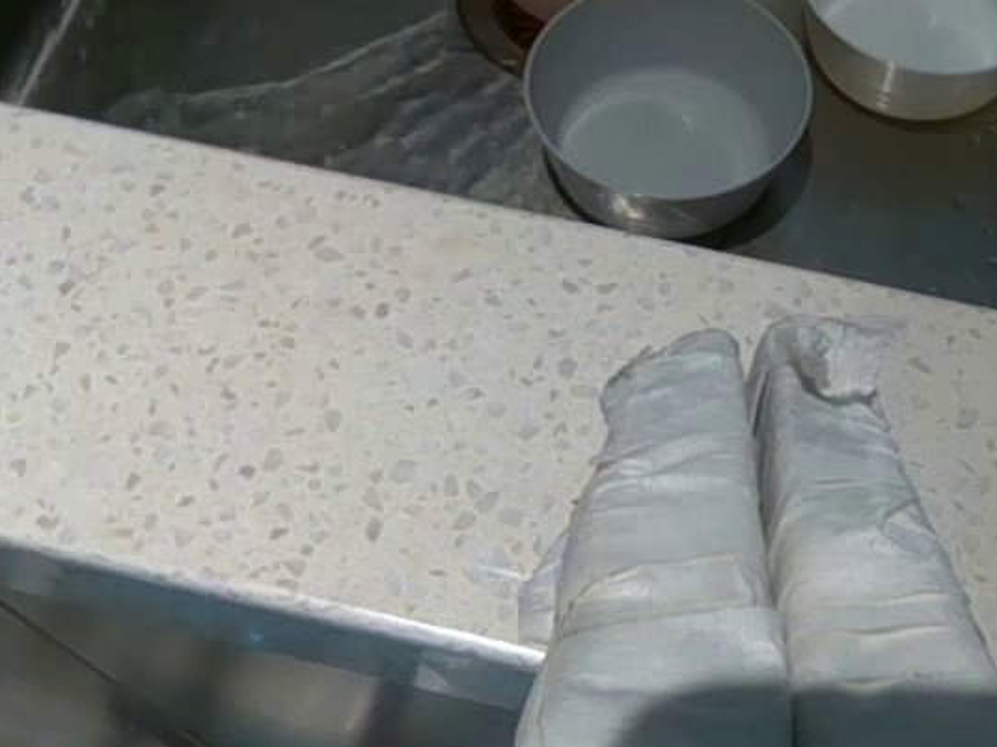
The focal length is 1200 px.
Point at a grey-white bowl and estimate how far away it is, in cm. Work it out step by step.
Position in the image: (668, 86)
Opposite edges: (548, 154), (801, 50)
Apparent size = sqrt((801 - 548)^2 + (154 - 50)^2) = 274 px
Real size ≈ 11.9 cm
Depth = focal length * real size / apparent size = 1200 * 11.9 / 274 = 52.1 cm
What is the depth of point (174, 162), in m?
0.266
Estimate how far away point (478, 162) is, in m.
0.538
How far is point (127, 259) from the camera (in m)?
0.255
